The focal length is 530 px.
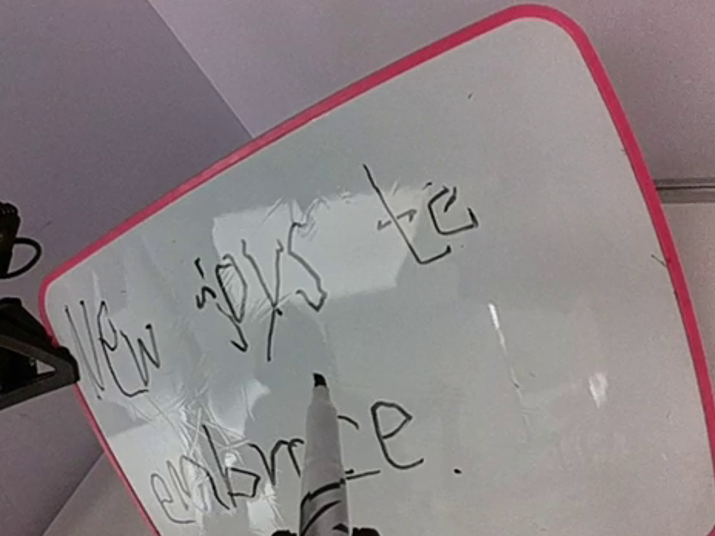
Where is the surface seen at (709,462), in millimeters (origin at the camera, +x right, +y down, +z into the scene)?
(167, 89, 201)

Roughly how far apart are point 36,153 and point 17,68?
11.9 cm

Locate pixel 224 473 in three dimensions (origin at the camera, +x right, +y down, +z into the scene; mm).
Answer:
(-80, 125, 299)

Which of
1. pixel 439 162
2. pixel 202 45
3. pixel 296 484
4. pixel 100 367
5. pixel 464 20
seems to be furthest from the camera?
pixel 202 45

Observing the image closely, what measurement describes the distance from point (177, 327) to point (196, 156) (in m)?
0.523

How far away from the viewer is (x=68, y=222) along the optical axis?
2.039 feet

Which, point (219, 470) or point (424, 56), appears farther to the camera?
point (219, 470)

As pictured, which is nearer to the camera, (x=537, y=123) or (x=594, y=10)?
(x=537, y=123)

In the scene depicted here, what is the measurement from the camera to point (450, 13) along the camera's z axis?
1.559 ft

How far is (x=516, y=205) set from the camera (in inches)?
8.79

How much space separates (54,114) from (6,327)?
1.353ft

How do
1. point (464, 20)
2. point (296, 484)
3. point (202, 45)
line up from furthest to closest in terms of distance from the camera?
1. point (202, 45)
2. point (464, 20)
3. point (296, 484)

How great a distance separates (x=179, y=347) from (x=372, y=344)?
116 mm

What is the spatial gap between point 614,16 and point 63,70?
0.651 metres

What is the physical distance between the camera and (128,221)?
0.958 ft

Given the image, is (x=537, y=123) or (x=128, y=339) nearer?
(x=537, y=123)

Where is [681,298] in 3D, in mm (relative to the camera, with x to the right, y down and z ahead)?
(141, 12, 201)

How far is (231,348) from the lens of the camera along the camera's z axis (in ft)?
0.930

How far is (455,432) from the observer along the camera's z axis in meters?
0.251

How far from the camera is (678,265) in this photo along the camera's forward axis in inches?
7.90

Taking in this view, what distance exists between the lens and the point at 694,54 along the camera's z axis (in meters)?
0.367

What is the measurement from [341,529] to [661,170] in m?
0.510

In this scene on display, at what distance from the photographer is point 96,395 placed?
31.9 centimetres
